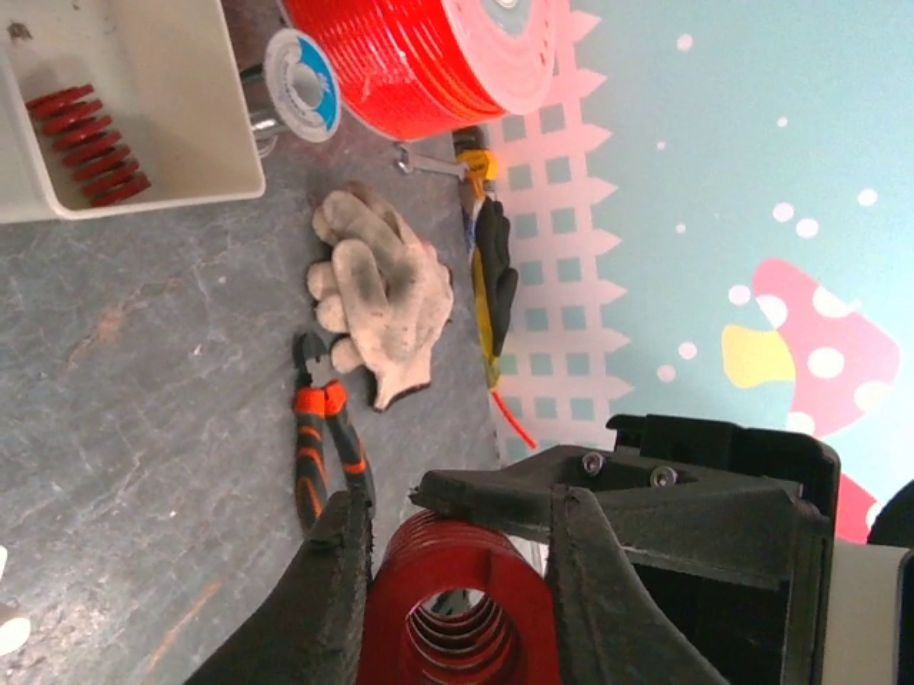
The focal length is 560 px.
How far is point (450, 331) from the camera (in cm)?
60.6
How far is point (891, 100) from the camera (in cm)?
51.4
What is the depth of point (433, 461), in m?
0.56
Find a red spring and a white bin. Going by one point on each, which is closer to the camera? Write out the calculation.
Red spring: at (109, 174), depth ≈ 26.8 cm
White bin: at (157, 57), depth ≈ 29.7 cm
Depths: 26.8 < 29.7
Answer: red spring
